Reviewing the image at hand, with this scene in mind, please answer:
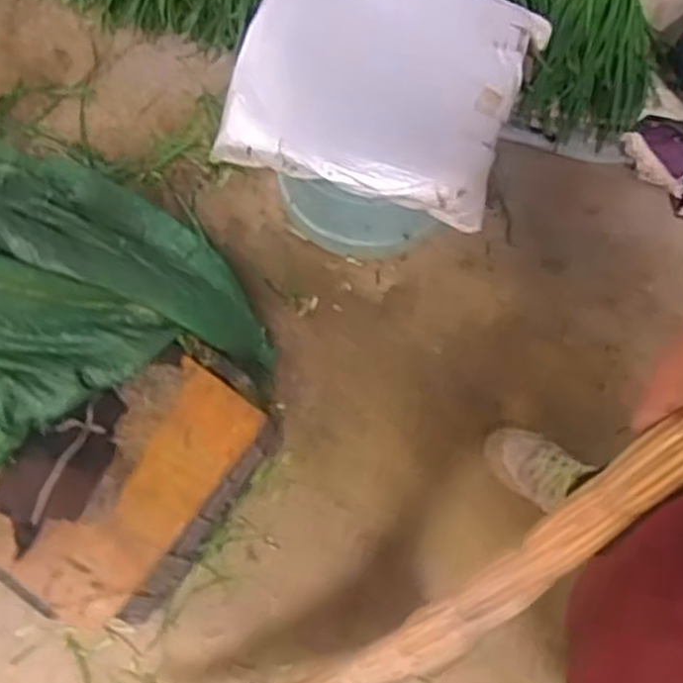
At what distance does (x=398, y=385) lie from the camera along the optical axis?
1.210 m

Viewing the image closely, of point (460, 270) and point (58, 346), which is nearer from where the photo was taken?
point (58, 346)

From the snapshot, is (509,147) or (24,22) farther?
(24,22)

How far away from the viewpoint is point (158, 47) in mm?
1389

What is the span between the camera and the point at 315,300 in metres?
1.246

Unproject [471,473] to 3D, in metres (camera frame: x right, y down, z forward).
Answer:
(0.192, 0.195, 1.158)

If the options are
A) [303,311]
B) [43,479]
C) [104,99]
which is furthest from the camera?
[104,99]

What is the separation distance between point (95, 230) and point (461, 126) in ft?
1.602

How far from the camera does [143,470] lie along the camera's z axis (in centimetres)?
88.6

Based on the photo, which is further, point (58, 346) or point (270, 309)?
point (270, 309)

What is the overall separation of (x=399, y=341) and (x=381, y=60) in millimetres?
416

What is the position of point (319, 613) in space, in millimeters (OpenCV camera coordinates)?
(-30, 372, 1089)

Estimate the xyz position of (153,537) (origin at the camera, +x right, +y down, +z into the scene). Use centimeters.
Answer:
(-20.1, 21.1, 86.6)

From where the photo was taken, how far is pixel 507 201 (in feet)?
4.181

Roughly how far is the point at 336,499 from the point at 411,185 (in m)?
0.456

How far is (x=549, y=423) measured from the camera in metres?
1.181

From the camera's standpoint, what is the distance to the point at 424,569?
3.617 ft

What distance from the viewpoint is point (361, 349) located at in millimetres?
1226

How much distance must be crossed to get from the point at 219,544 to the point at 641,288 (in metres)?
0.747

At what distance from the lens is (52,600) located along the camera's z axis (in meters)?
0.858

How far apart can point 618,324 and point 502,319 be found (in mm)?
179

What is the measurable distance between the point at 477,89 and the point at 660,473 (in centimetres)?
66.9

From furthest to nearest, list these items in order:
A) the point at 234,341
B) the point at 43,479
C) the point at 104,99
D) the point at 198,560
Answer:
the point at 104,99 → the point at 198,560 → the point at 234,341 → the point at 43,479
